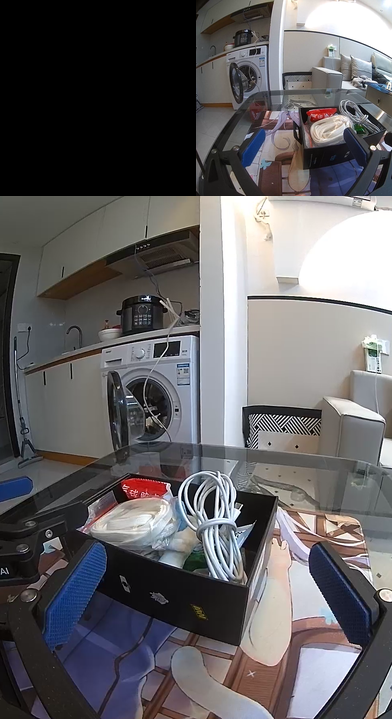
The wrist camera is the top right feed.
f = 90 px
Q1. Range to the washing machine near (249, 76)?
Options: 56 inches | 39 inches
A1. 39 inches

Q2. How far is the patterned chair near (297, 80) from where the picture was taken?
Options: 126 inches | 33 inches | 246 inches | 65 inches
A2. 65 inches

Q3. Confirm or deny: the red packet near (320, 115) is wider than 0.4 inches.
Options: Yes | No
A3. Yes

